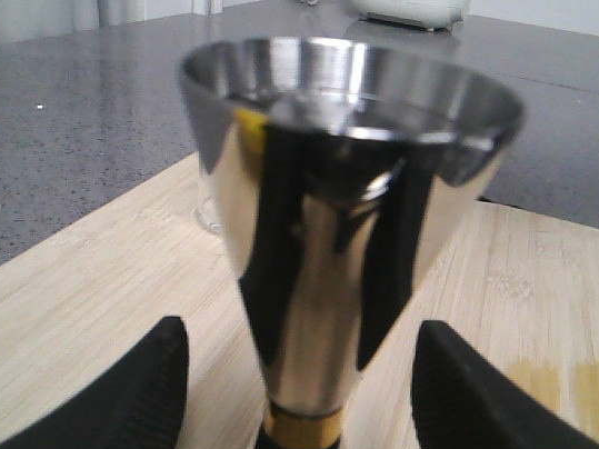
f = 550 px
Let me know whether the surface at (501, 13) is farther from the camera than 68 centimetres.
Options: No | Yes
Yes
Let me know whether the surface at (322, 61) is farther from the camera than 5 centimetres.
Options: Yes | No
Yes
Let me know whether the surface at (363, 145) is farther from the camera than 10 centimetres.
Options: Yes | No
No
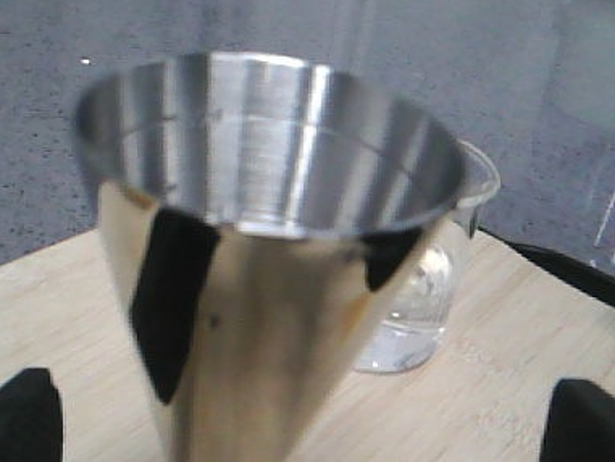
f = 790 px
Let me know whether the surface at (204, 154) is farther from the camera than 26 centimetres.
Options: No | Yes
No
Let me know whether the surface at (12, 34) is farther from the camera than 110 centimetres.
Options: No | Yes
No
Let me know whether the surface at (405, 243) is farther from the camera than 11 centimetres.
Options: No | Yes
No
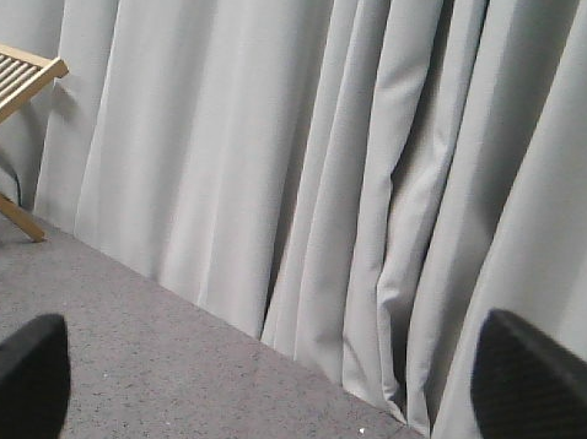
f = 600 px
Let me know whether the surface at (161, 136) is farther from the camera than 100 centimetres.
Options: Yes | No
No
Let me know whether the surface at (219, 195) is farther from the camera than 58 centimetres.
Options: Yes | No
Yes
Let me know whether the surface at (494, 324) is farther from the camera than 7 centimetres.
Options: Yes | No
Yes
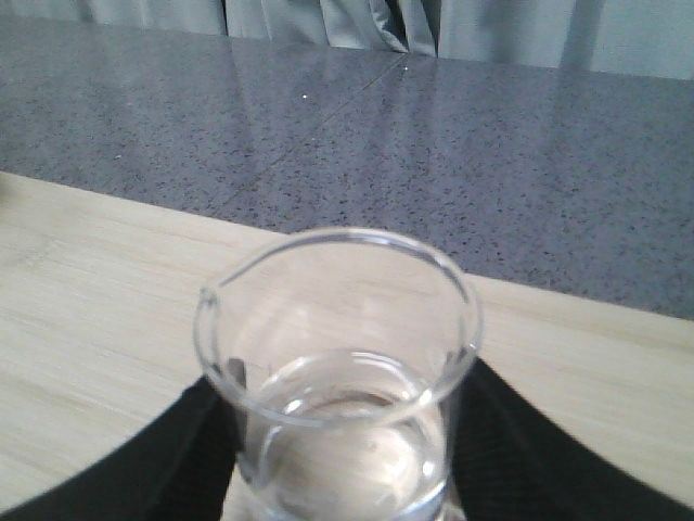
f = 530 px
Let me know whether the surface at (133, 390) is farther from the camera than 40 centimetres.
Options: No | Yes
No
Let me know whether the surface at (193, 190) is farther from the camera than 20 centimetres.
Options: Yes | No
Yes
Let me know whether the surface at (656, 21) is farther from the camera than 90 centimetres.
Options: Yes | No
No
